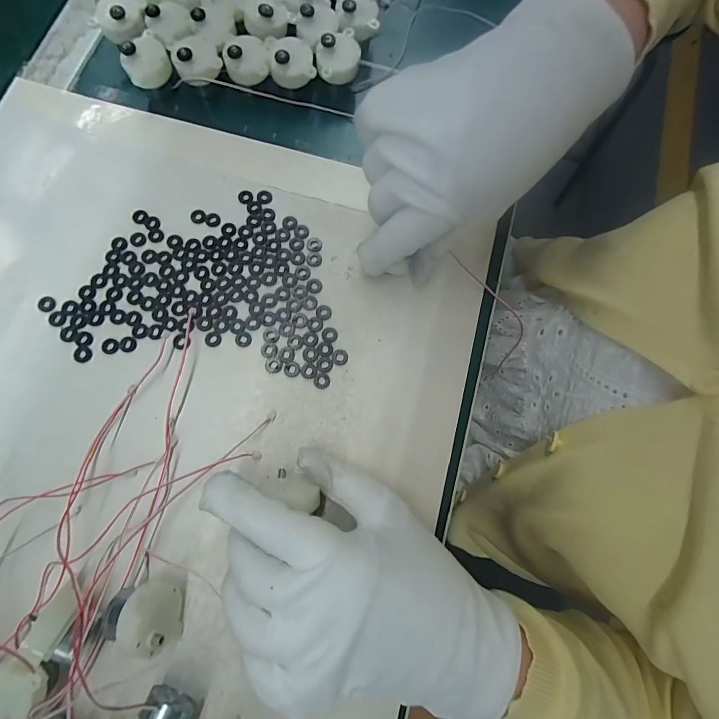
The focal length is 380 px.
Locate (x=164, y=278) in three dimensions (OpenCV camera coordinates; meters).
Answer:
(-0.134, -0.055, 0.248)

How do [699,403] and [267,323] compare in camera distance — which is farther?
[267,323]

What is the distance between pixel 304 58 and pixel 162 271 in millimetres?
186

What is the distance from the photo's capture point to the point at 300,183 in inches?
10.73

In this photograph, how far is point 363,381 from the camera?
0.244m

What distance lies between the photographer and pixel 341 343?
24.9 centimetres

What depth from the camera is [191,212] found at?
260 millimetres

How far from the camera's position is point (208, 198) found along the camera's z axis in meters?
0.264

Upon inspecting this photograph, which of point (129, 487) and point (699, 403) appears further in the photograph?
point (129, 487)

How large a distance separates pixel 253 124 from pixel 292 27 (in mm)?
77

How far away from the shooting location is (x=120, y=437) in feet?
0.727

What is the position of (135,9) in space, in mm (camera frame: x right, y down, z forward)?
(-165, -257, 266)

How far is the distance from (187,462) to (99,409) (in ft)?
0.215

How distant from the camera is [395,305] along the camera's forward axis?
255mm

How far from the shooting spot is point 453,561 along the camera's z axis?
201 mm

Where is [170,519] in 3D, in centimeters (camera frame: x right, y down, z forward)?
(-11.3, 9.5, 21.7)

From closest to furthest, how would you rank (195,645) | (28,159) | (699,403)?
(699,403) → (195,645) → (28,159)

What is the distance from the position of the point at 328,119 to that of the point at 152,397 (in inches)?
9.76

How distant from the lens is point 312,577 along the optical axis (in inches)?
6.63

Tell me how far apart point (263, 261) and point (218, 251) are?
32mm

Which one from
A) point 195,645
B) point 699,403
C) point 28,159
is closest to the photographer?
point 699,403

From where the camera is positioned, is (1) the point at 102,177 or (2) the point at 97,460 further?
(1) the point at 102,177

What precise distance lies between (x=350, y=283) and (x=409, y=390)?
8.3cm
